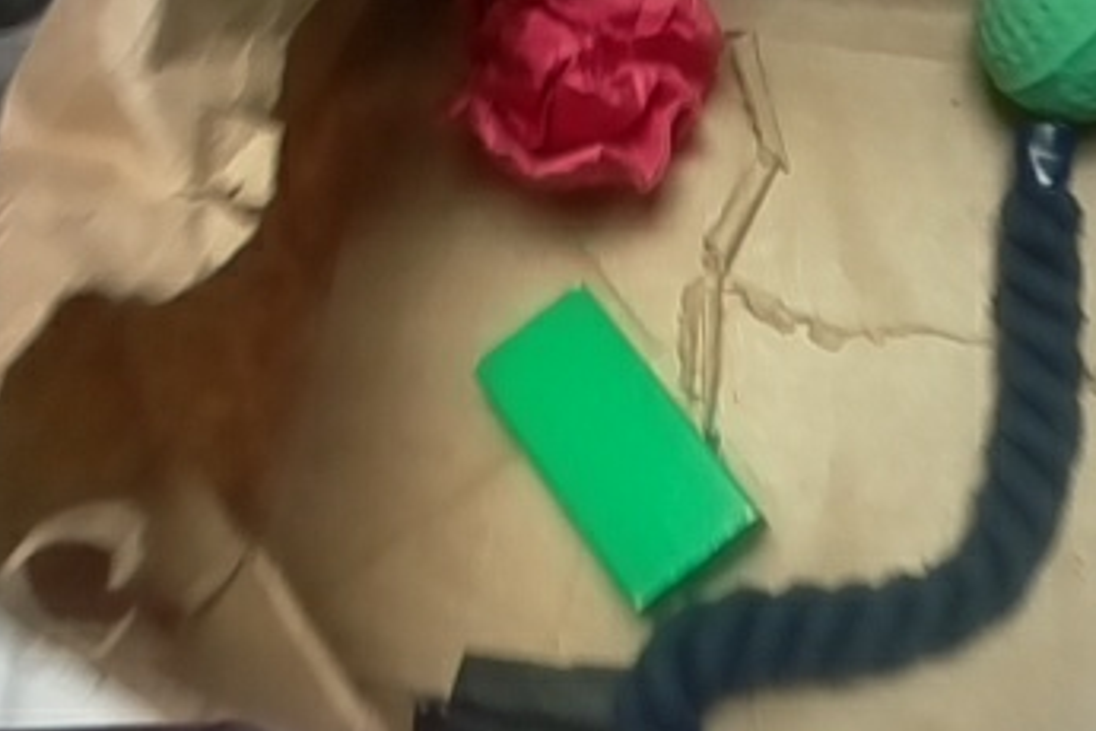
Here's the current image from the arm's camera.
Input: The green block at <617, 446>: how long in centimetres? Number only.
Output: 6.0
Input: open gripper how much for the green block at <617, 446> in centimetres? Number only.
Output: 2.9
